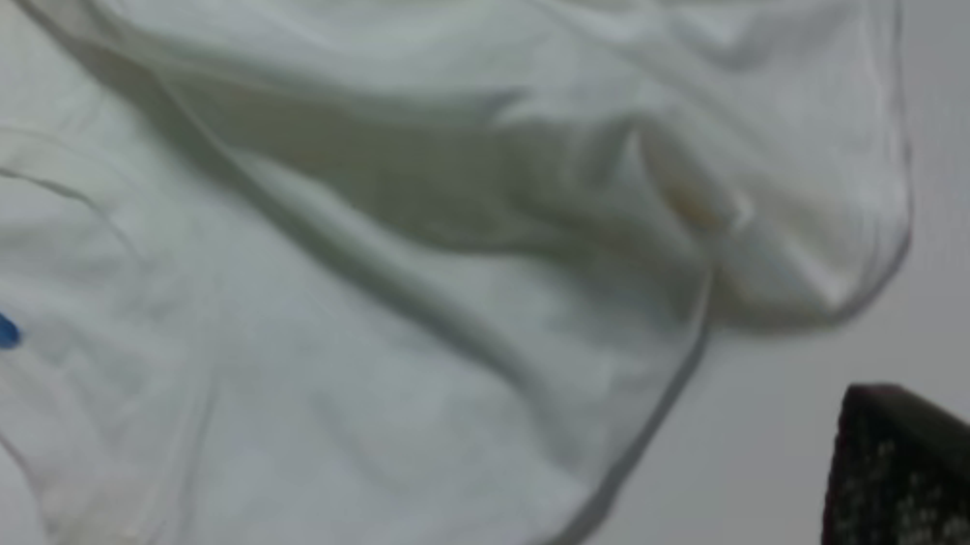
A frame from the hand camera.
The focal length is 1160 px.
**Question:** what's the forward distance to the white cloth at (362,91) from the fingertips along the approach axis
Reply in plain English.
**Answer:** That'd be 26.5cm.

